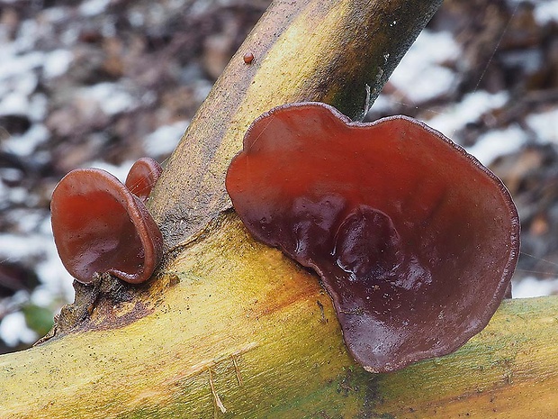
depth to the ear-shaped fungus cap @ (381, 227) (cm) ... 21.2
